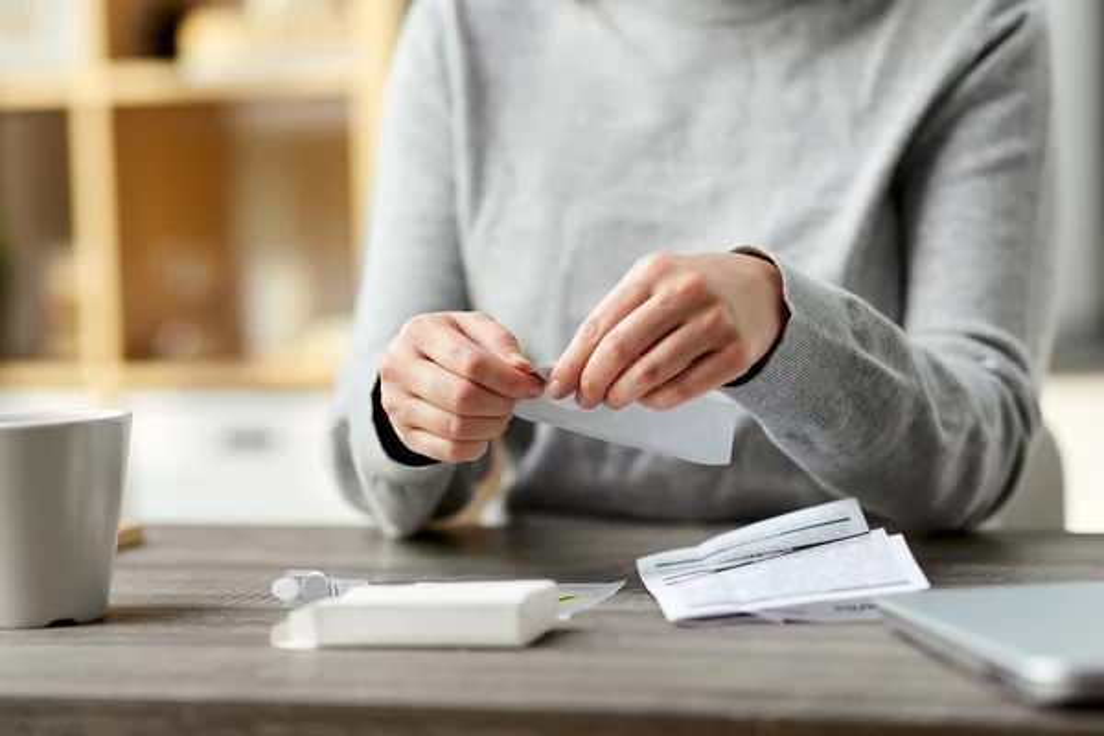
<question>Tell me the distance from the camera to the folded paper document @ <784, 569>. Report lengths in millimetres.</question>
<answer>1177</answer>
